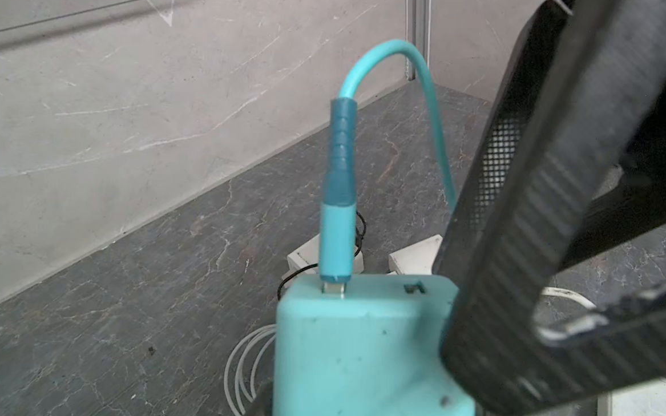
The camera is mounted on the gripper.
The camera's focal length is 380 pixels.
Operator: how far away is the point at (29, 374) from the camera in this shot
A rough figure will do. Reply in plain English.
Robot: 376 mm, roughly.
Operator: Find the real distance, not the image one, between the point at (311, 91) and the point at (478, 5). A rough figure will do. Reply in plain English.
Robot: About 327 mm apart.
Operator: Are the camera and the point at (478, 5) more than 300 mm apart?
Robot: Yep
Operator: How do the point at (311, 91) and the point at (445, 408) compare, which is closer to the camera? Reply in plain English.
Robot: Looks like the point at (445, 408).
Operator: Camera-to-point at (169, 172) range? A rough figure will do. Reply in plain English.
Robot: 538 mm, roughly.
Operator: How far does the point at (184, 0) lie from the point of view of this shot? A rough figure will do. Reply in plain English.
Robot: About 466 mm.
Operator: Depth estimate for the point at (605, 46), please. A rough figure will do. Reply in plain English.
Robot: The camera is 42 mm from the point at (605, 46).
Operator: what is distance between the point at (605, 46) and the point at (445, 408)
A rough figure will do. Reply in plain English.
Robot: About 64 mm.
